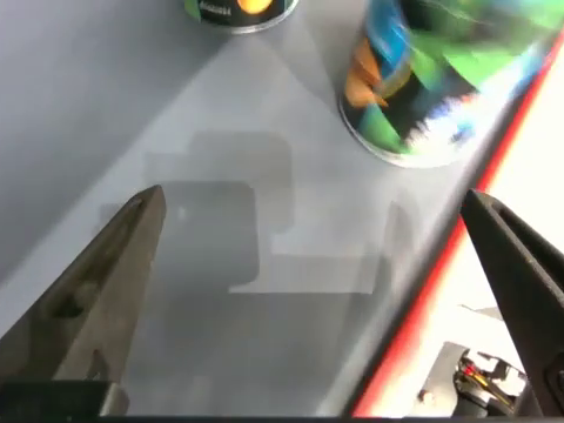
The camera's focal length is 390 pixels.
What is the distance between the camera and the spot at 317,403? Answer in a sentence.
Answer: The distance between the lens and the spot at 317,403 is 13.2 centimetres.
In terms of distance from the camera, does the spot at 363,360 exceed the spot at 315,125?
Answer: no
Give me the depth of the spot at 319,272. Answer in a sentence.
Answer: The estimated depth of the spot at 319,272 from the camera is 15.0 centimetres.
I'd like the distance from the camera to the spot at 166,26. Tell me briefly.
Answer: The scene depth at the spot at 166,26 is 19.9 centimetres.
